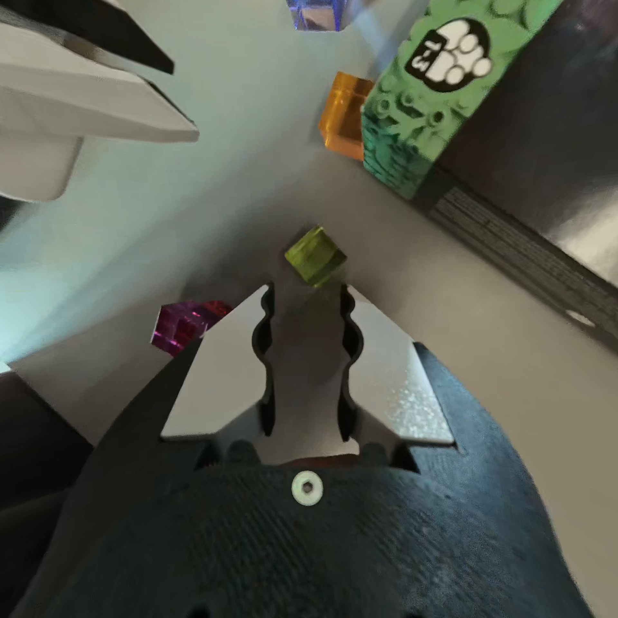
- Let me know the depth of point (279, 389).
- 7.2 in
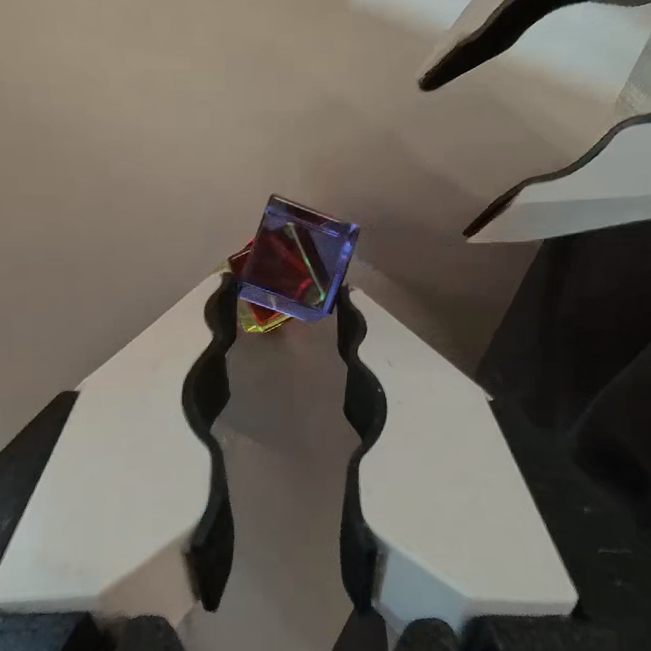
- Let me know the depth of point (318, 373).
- 8.5 in
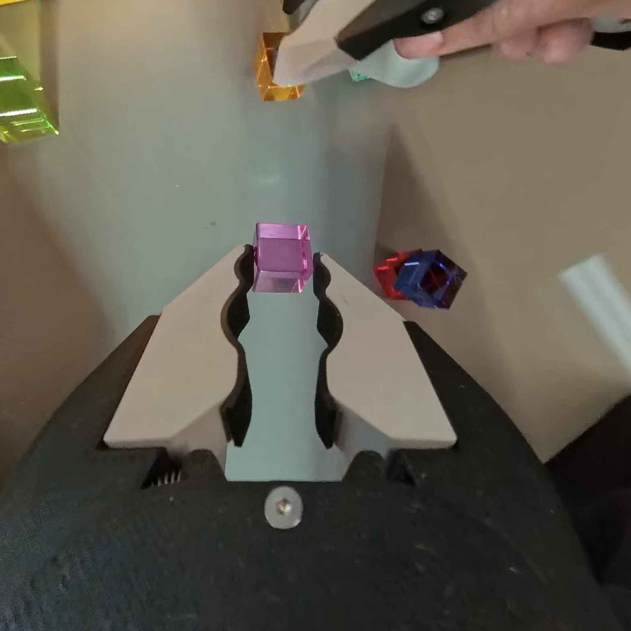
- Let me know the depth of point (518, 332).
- 10.6 in
